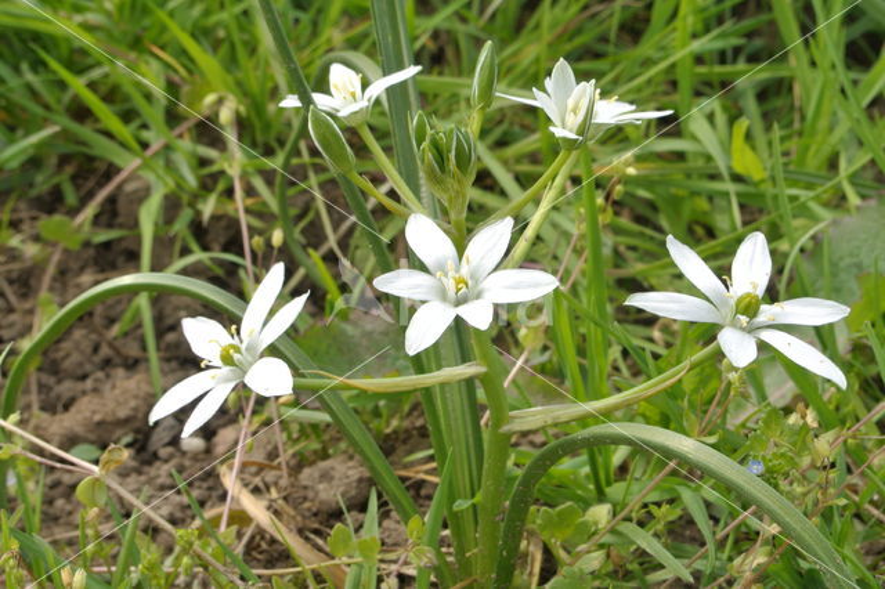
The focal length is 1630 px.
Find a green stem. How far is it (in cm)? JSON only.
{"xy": [492, 454], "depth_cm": 31.5}
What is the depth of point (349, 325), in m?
0.39
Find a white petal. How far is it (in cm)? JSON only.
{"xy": [799, 313], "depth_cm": 28.2}
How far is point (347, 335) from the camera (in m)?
0.39
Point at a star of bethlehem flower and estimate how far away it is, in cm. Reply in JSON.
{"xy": [746, 307], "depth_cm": 27.9}
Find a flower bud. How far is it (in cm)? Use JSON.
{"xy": [484, 78], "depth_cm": 30.7}
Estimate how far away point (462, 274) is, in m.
0.28
